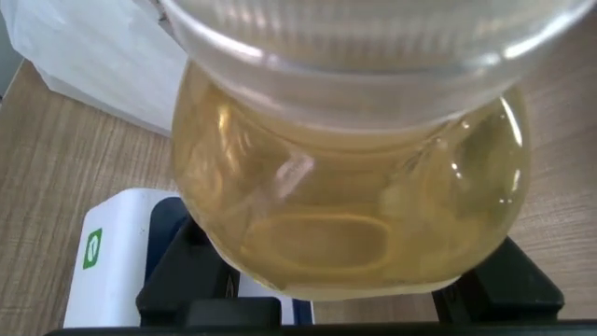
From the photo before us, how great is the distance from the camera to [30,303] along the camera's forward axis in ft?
0.513

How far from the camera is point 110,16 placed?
159 millimetres

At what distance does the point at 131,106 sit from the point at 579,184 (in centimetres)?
42.4

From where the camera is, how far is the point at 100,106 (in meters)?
0.205

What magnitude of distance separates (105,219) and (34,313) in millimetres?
69

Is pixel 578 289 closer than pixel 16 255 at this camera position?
No

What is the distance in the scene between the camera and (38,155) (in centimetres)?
18.2

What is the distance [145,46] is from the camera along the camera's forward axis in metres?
0.170

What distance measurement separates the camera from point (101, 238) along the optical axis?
0.139m

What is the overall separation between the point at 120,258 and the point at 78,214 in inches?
2.98

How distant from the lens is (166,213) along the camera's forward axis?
0.149 metres

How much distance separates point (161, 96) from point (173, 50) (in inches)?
1.09

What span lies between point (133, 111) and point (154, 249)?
104 mm

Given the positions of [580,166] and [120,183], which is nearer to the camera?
[120,183]

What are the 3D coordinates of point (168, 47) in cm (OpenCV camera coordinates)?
(-7.5, -6.9, 17.6)

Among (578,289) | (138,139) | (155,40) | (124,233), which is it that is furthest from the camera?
(578,289)

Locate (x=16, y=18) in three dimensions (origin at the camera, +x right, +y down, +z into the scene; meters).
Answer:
(-0.151, -0.080, 0.163)

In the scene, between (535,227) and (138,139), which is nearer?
(138,139)

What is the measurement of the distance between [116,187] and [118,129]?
0.043 meters

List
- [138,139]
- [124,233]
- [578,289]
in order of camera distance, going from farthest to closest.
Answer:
[578,289]
[138,139]
[124,233]

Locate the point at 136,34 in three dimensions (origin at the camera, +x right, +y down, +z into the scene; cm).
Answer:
(-8.8, -7.3, 16.6)

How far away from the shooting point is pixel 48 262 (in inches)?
6.54

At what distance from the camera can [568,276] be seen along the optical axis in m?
0.312
